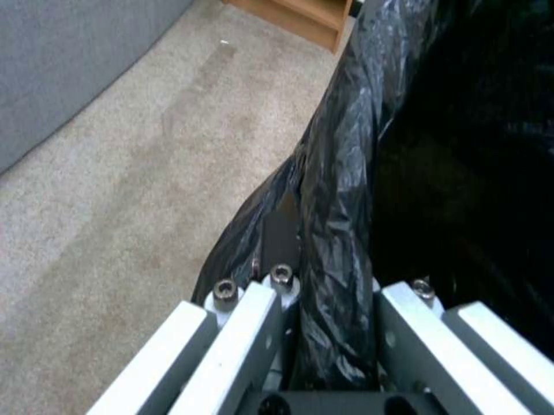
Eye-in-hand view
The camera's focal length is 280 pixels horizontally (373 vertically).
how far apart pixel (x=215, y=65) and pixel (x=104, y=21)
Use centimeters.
25.3 cm

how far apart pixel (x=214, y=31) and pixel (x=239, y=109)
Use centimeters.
27.1 cm

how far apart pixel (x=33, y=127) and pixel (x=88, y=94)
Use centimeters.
11.2 cm

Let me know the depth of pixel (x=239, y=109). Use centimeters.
64.1 cm

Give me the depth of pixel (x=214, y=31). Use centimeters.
79.1 cm

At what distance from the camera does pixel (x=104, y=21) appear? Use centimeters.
51.2 cm

